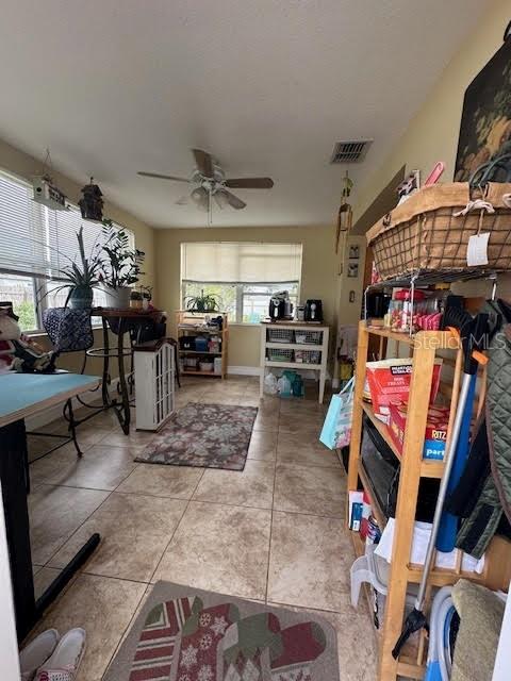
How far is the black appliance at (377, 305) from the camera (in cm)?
196.8
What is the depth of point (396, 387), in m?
1.038
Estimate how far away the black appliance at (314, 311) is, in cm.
396.5
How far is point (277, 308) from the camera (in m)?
3.996
